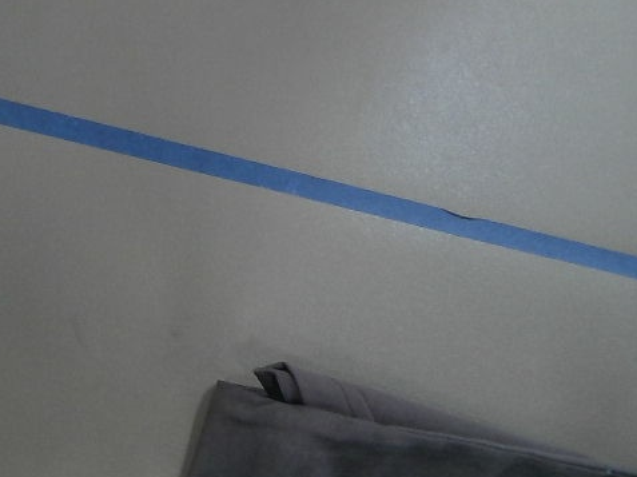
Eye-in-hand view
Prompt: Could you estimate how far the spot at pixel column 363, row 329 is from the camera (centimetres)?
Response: 23.5 centimetres

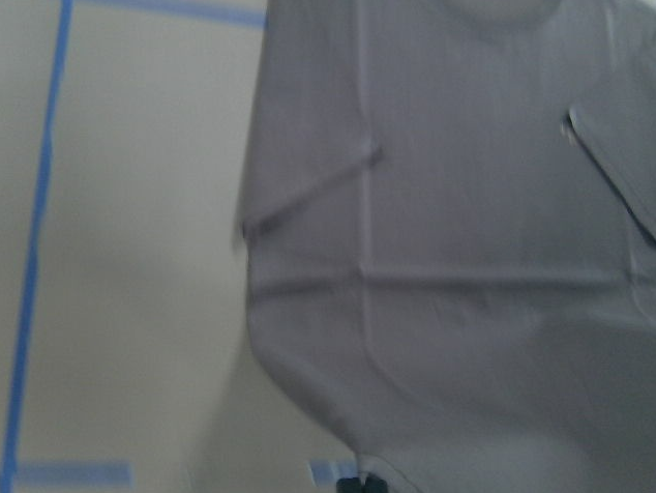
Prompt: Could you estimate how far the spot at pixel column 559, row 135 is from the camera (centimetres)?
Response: 45.8 centimetres

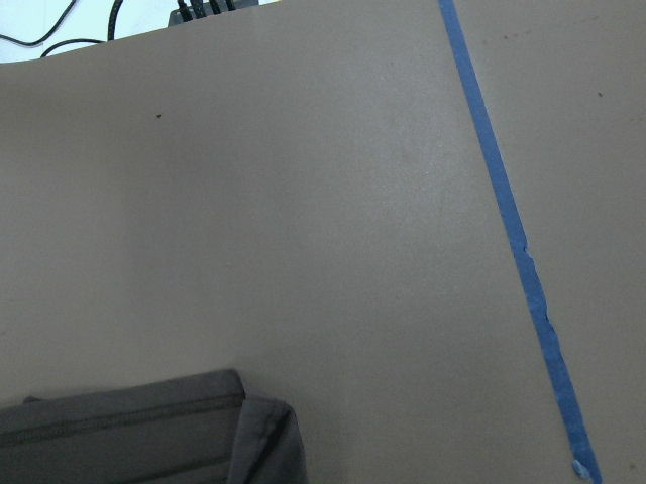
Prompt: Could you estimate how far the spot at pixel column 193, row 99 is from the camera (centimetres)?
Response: 33.6 centimetres

